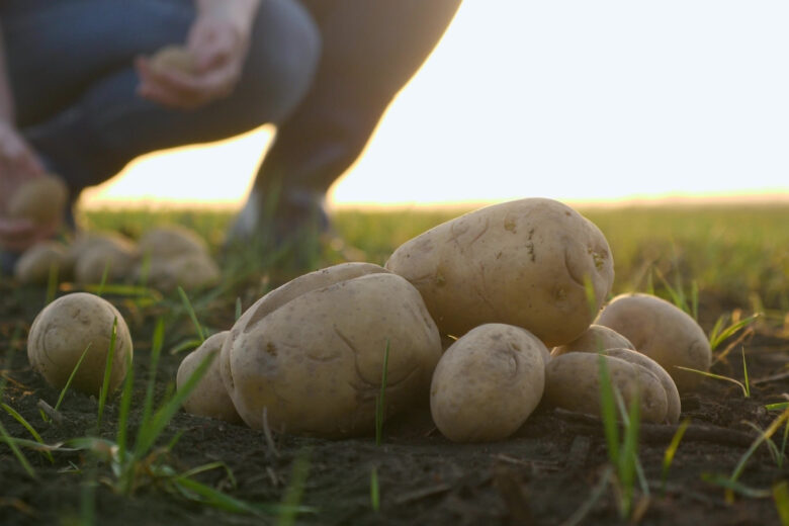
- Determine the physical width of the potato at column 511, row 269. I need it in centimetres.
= 6.4
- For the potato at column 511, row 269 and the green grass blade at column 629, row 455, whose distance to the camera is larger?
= potato
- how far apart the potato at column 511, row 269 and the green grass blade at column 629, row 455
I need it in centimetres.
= 15.4
